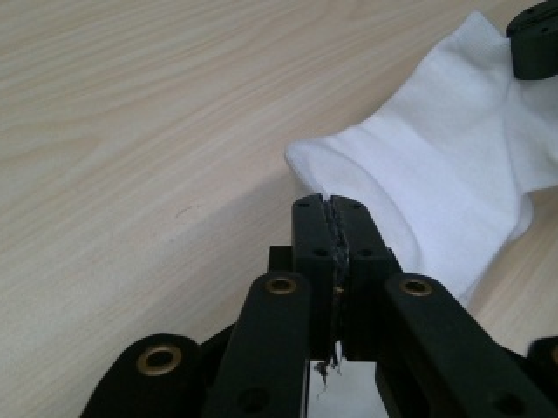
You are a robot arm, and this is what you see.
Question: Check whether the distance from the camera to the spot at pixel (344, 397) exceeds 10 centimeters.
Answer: Yes.

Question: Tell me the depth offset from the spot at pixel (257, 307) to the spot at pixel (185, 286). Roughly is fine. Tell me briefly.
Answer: Around 9 centimeters, I think.

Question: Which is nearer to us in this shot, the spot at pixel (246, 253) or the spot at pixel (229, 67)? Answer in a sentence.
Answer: The nearer one is the spot at pixel (246, 253).

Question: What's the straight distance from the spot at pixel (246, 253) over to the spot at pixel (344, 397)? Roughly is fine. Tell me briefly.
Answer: Close to 7 centimeters.

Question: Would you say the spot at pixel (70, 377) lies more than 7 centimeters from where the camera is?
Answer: Yes.

